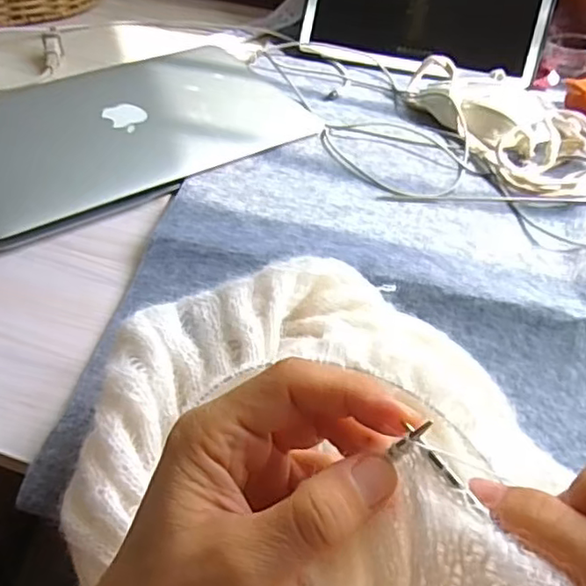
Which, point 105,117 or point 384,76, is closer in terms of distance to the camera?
point 105,117

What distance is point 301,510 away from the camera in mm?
171

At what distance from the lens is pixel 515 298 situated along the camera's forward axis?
408 millimetres

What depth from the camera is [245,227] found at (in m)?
0.446

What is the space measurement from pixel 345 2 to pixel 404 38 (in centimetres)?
7.2

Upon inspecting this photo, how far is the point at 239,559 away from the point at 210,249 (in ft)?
0.905

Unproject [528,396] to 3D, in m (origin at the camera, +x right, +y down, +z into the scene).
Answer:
(0.138, 0.061, 0.378)

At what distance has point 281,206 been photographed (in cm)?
47.5

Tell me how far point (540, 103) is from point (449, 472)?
48.4 cm

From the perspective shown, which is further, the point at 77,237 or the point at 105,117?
the point at 105,117

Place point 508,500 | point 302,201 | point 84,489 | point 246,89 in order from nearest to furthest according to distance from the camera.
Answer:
point 508,500
point 84,489
point 302,201
point 246,89

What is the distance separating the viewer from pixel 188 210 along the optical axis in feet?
1.487

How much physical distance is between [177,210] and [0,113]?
19.7 cm

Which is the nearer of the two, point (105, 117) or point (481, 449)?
point (481, 449)

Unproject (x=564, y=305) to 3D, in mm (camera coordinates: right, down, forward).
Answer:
(175, 8, 417)

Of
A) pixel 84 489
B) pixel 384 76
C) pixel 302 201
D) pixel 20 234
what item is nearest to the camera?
pixel 84 489

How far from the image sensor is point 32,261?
0.410 meters

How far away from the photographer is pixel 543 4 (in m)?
0.634

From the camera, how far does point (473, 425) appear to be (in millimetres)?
293

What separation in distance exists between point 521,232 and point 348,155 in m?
0.152

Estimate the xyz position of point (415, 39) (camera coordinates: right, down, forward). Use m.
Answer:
(0.126, -0.263, 0.646)

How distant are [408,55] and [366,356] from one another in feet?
1.485

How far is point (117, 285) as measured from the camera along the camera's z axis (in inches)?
16.01
